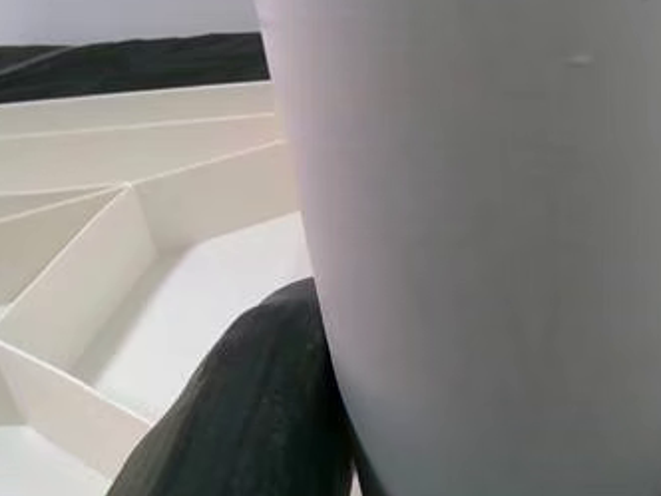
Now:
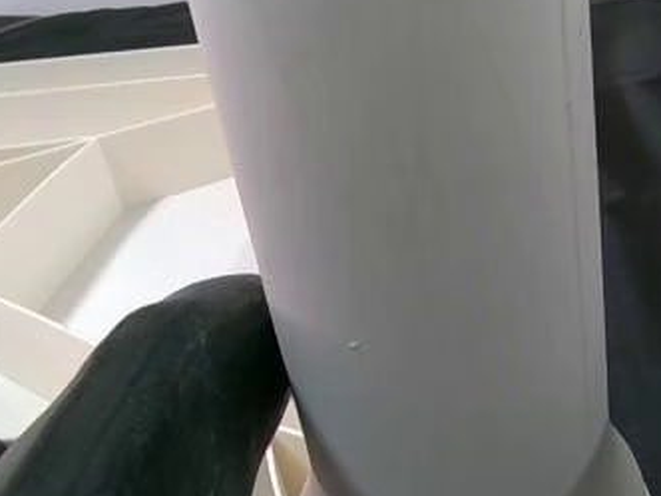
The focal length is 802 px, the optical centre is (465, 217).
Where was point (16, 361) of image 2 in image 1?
[53, 421]
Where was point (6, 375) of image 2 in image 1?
[43, 433]
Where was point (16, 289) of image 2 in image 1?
[52, 343]
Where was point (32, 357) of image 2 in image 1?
[71, 422]
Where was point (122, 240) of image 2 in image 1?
[156, 287]
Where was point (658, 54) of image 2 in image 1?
out of view
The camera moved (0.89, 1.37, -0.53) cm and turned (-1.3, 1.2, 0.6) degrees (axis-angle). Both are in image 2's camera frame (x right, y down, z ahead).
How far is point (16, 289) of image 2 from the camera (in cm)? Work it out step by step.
Match in image 1: (52, 343)
Lens distortion: small
Corrected for the turn = (52, 343) rotated by (1.3, -1.2, -0.6) degrees = (33, 330)
Disparity in y = 330 - 289 = 41 px
Pixels from centre = 330 - 217 = 113 px
Depth = (focal length * move down - pixels from centre * move ahead) / disparity = (802 * 1.37 - 113 * (-0.53)) / 41 = (1098.74 - (-59.89)) / 41 = 1158.63 / 41 = 28.3 cm
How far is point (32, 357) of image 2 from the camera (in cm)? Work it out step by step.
Match in image 1: (71, 422)
Lens distortion: small
Corrected for the turn = (71, 422) rotated by (1.3, -1.2, -0.6) degrees = (54, 409)
Disparity in y = 409 - 357 = 52 px
Pixels from centre = 409 - 217 = 192 px
Depth = (focal length * move down - pixels from centre * move ahead) / disparity = (802 * 1.37 - 192 * (-0.53)) / 52 = (1098.74 - (-101.76)) / 52 = 1200.5 / 52 = 23.1 cm
